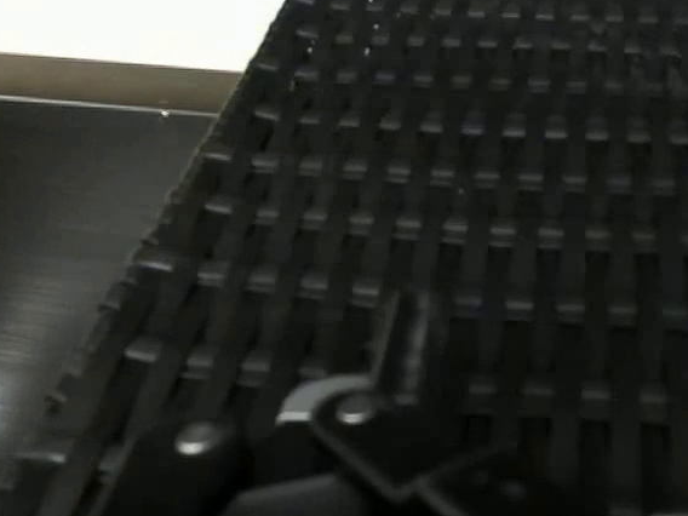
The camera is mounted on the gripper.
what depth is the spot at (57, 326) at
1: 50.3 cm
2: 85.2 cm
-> 1
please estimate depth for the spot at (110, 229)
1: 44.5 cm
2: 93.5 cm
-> 1
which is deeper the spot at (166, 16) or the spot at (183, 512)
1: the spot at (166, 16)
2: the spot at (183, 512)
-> 1
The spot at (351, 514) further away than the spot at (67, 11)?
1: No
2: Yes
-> 1
